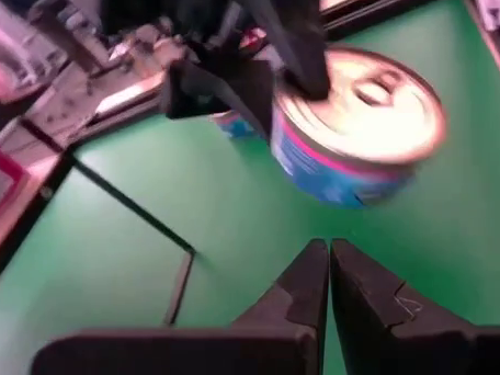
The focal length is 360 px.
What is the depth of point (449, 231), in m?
0.242
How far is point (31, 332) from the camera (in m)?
0.387
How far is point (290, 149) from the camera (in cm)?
16.9
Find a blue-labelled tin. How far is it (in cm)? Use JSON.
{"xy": [352, 141], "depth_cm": 15.4}
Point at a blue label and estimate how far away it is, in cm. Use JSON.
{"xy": [350, 189], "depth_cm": 16.5}
